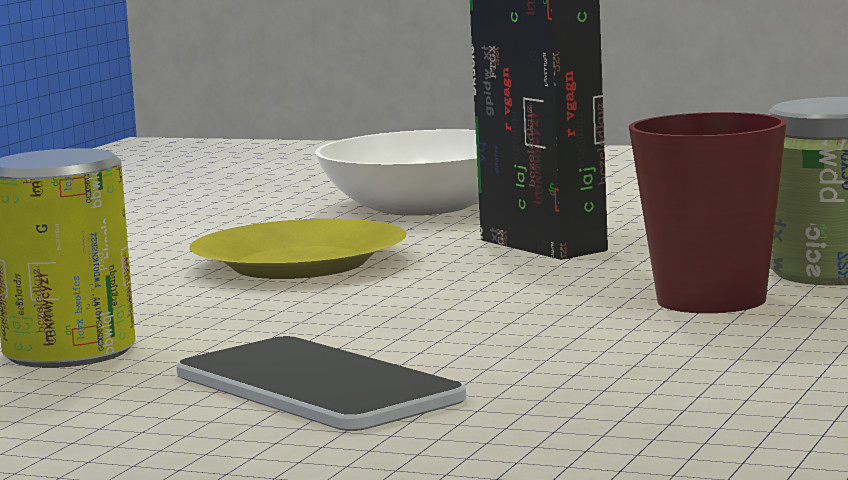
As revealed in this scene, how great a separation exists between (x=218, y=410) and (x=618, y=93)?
3.512 m

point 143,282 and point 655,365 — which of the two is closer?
point 655,365

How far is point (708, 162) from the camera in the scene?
3.858 ft

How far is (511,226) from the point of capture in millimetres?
1405

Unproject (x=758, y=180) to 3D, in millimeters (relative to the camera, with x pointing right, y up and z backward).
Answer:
(186, 33, -1187)

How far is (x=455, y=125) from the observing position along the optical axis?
474.9 cm

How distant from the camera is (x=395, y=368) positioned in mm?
1090

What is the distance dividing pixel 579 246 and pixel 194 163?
1.784 ft

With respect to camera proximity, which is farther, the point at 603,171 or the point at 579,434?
the point at 603,171

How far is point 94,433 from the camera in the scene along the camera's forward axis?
103.1 centimetres

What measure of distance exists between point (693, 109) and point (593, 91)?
10.179 ft

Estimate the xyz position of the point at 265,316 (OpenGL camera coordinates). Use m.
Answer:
(-0.093, -0.045, -1.253)

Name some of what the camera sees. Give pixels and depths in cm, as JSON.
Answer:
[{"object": "phone", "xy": [321, 382], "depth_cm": 107.0}, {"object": "plate", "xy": [298, 245], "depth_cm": 143.0}]

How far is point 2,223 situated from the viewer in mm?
1149

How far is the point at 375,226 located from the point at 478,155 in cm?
8.4

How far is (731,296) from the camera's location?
120.2cm

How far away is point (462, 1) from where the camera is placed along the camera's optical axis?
4.676 meters

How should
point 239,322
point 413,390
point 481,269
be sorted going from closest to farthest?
point 413,390
point 239,322
point 481,269
